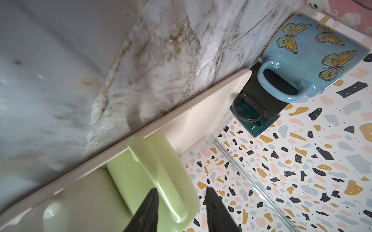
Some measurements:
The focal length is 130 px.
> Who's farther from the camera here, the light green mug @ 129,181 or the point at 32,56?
light green mug @ 129,181
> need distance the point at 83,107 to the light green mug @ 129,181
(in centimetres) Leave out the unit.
8.7
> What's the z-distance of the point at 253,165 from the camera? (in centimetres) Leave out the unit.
82.5
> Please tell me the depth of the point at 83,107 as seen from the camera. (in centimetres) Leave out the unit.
9.0
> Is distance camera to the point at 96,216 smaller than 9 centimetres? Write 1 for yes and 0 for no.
0
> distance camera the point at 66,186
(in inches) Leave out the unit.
4.6
